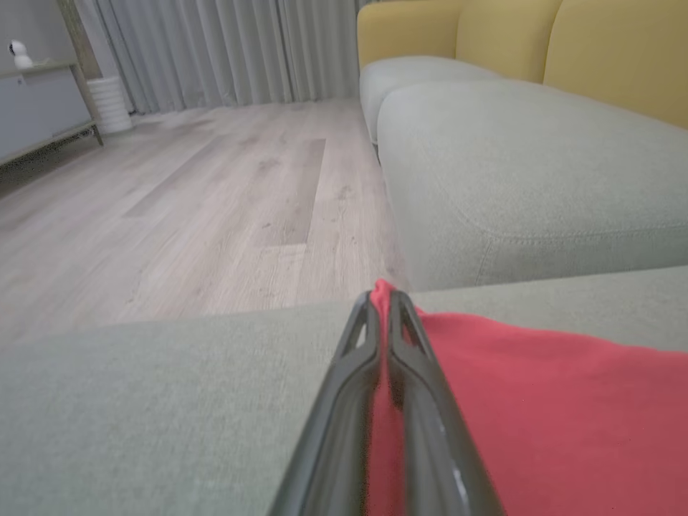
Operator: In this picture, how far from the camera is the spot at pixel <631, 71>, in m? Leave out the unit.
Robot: 0.80
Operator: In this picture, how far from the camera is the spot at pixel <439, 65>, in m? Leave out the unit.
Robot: 1.55
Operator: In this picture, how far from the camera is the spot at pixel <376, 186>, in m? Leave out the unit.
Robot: 1.39
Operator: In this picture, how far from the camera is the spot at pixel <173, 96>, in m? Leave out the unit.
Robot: 3.25
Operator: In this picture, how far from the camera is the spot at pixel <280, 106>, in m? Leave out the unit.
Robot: 3.06
